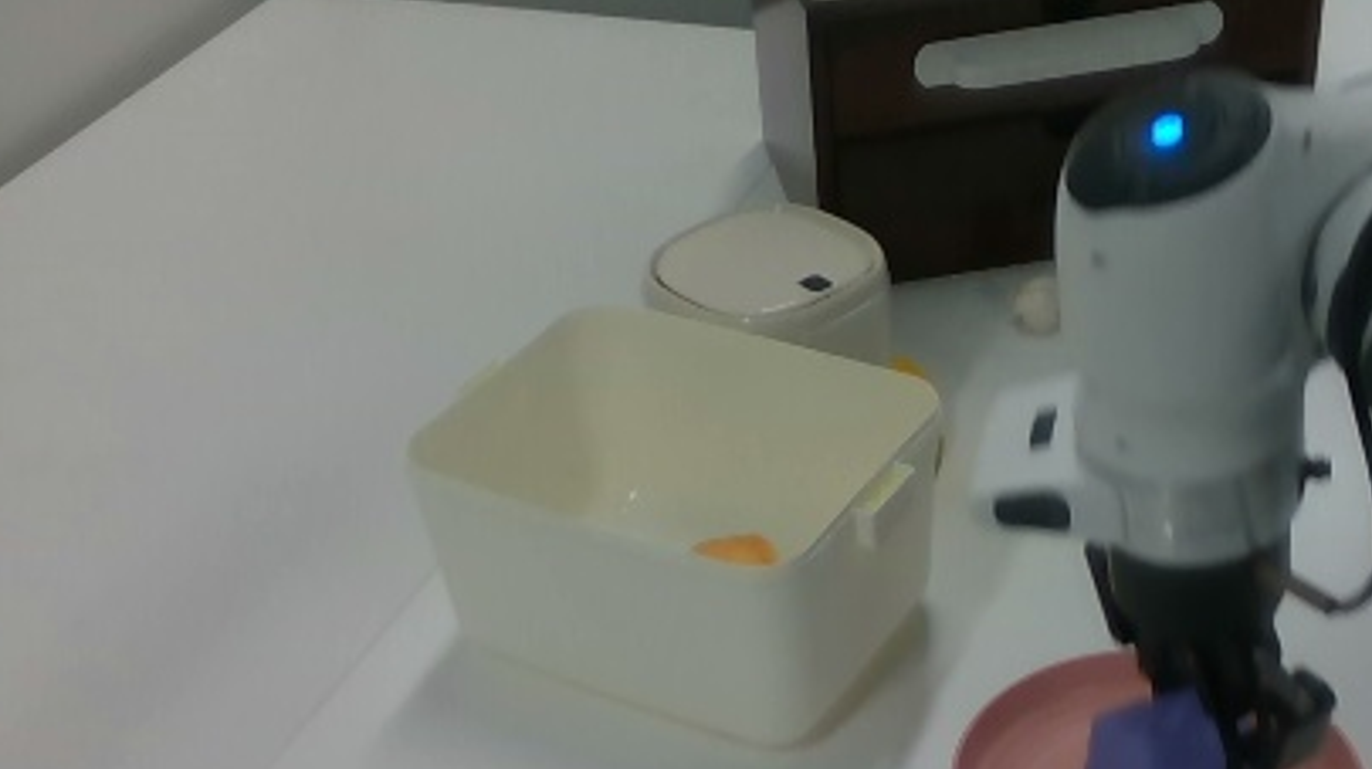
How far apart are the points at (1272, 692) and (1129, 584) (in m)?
0.076
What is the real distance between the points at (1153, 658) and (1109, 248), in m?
0.263
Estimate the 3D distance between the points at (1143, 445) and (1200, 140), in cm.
12.1
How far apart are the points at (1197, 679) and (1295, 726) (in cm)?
4.8
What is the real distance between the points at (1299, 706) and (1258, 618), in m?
0.041
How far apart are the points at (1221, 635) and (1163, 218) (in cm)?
21.4
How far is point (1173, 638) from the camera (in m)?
0.832
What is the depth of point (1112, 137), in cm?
69.9
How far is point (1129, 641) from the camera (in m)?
0.936
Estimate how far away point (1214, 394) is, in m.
0.725
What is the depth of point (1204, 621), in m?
0.821
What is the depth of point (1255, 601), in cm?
81.9
